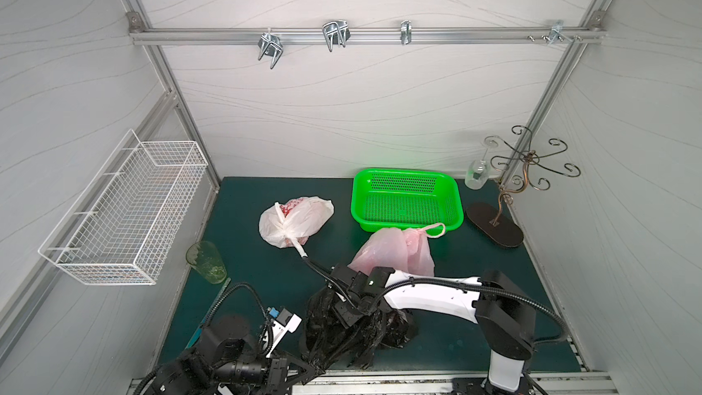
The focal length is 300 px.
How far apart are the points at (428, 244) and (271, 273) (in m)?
0.50
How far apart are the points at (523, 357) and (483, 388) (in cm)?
35.4
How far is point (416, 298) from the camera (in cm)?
54.8
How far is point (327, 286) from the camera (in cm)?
67.1
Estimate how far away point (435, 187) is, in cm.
116.2
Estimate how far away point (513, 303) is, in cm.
50.9
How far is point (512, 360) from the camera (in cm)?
49.7
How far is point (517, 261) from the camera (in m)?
1.02
